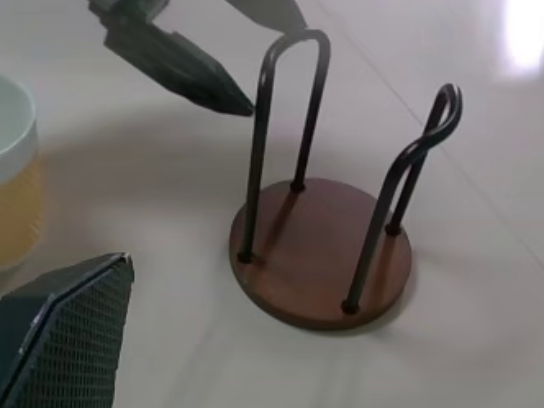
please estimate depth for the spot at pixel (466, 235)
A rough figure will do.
Approximately 40 cm.
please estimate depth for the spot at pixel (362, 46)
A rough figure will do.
Approximately 52 cm.
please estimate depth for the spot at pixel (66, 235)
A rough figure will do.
Approximately 36 cm.
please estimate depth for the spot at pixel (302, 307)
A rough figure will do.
Approximately 34 cm.
